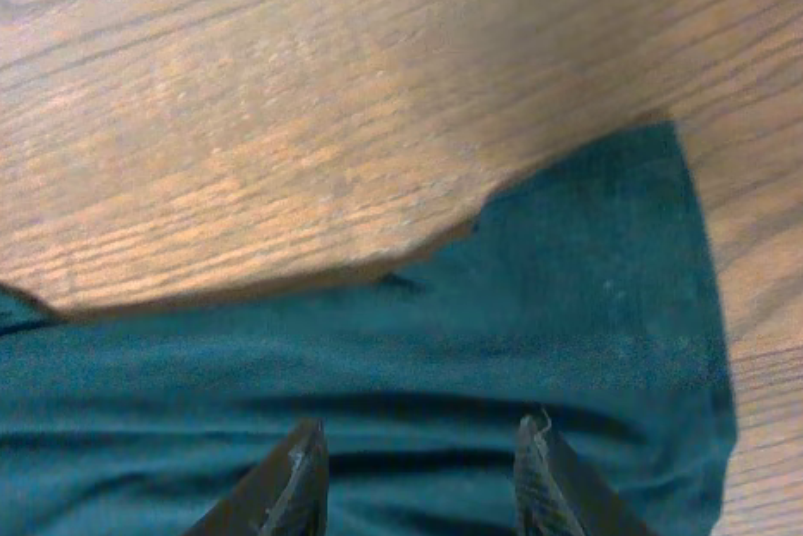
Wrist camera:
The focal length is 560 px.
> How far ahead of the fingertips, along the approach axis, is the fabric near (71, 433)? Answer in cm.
Around 12.5 centimetres
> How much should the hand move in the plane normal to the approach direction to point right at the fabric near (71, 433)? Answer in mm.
161 millimetres to the left, then 109 millimetres down
